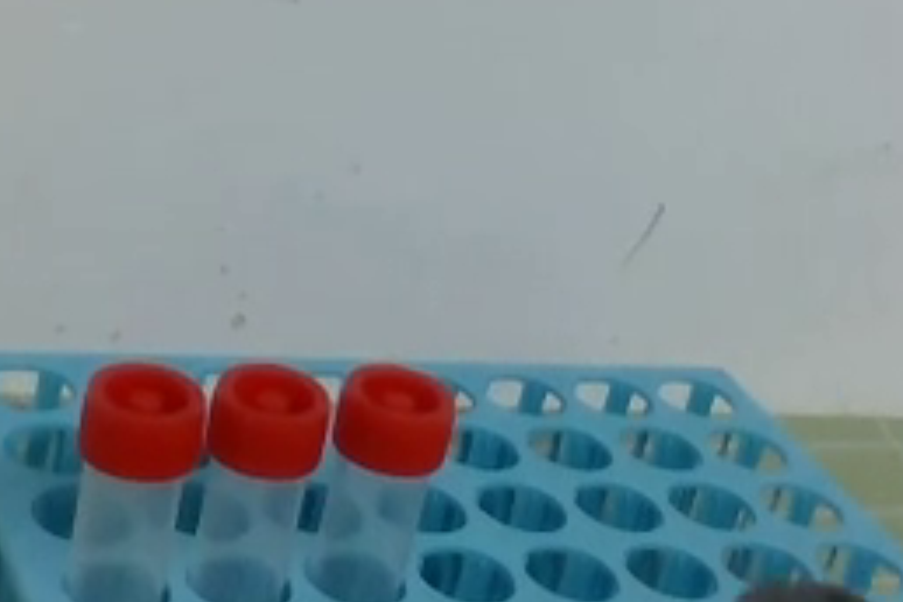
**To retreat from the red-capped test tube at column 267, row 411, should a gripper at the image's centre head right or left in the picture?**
right

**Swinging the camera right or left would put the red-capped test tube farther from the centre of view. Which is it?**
right

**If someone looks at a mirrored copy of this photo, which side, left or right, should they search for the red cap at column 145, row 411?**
right

